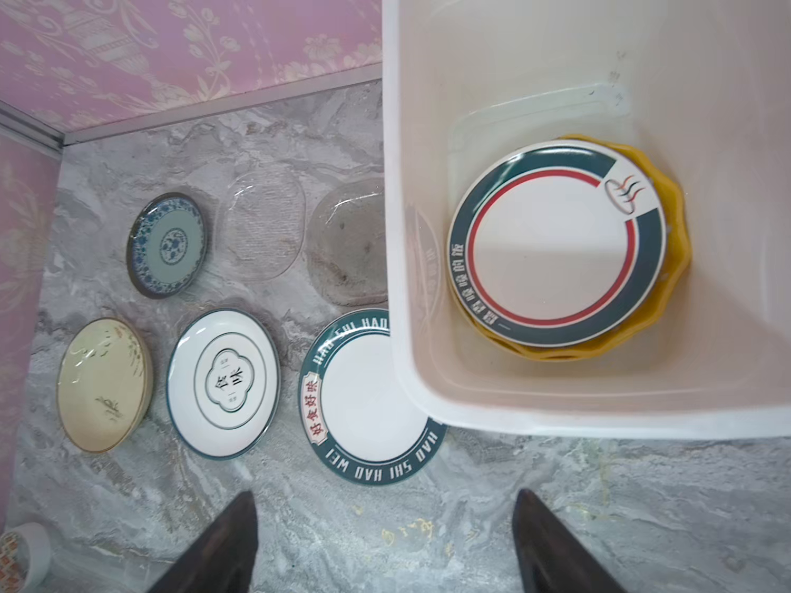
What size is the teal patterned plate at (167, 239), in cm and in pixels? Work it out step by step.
True size ≈ 14.6 cm
Opposite edges: (166, 194), (166, 296)
Size in pixels = 296 - 194 = 102 px
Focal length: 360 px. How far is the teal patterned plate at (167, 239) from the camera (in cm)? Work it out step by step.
Depth = focal length × true size / size in pixels = 360 × 14.6 / 102 = 51.5 cm
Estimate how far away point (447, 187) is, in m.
0.411
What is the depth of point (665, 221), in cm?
29.1
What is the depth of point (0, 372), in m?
0.631
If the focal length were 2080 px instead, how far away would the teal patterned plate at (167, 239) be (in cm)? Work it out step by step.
Depth = focal length × true size / size in pixels = 2080 × 14.6 / 102 = 297.7 cm
